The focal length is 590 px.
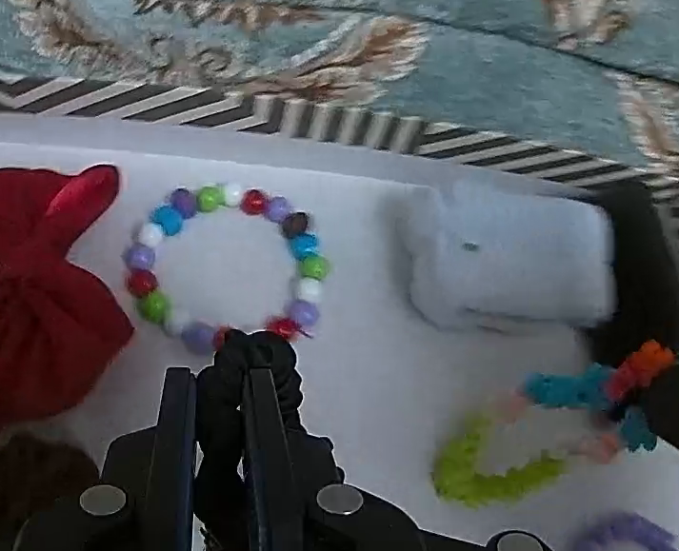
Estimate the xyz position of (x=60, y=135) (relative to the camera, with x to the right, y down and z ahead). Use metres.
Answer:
(-0.104, -0.053, 0.200)

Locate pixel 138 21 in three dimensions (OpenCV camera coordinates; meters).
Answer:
(-0.083, -0.110, 0.225)

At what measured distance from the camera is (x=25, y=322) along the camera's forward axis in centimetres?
15.0

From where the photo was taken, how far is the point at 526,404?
0.685ft

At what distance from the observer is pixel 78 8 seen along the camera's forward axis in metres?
0.222

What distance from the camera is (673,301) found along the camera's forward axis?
0.707 feet

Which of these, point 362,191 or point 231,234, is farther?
point 362,191

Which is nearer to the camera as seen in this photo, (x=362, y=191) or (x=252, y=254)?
(x=252, y=254)

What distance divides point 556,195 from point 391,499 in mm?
149

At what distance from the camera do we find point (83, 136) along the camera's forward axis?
0.201m

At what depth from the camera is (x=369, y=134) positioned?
0.715 ft

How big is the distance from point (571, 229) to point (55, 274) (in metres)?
0.179

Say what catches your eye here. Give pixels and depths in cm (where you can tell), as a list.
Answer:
- black scrunchie (255, 356)
- red bow (22, 313): 15.1 cm
- bead bracelet (227, 265)
- pale blue roll (508, 265): 19.7 cm

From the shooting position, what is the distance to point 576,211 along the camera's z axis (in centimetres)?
21.1

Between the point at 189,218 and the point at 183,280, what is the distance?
25 millimetres

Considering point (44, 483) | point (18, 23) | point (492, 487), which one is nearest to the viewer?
point (44, 483)

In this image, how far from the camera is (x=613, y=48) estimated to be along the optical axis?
0.942ft

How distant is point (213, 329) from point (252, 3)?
0.487ft
